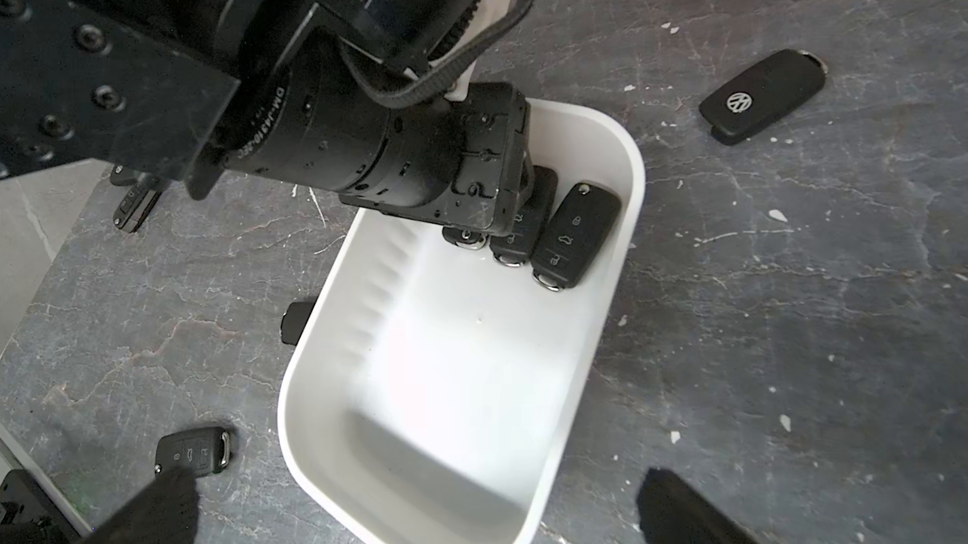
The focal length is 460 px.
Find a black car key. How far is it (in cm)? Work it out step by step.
Location: (581, 222)
Opposite edges: (545, 286), (600, 187)
Size in pixels = sqrt((600 - 545)**2 + (286 - 187)**2) = 113 px
Real size ~ 6.8 cm
Distance from the camera = focal length * real size / size in pixels = 460 * 6.8 / 113 = 27.7 cm
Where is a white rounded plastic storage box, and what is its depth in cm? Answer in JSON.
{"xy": [432, 386], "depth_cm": 30.5}
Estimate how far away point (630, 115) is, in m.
0.320
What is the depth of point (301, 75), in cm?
13.9
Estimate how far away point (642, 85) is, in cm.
32.4
